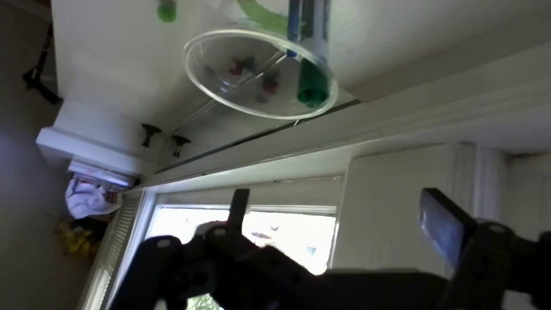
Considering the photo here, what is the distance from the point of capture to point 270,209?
2.020ft

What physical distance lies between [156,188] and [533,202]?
114.9 centimetres

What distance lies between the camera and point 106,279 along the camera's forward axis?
1419 mm

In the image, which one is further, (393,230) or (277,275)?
(393,230)

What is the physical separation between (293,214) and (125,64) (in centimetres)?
70.6

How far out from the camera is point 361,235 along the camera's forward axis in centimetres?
33.2

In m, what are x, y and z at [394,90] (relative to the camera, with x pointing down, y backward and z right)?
(-0.075, -0.357, 0.132)

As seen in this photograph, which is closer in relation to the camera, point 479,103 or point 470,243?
point 470,243

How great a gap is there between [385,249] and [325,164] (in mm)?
162

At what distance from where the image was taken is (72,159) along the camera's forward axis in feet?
4.441

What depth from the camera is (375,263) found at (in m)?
0.307

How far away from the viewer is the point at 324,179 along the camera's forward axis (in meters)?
0.498

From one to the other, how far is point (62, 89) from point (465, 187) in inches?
56.55

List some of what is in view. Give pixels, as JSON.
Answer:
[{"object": "window", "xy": [297, 232]}]

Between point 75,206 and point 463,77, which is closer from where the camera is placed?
point 463,77

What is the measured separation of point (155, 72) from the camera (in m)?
0.935

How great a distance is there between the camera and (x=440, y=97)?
30.0cm

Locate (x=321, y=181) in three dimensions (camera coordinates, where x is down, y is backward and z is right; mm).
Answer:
(40, -503, 70)
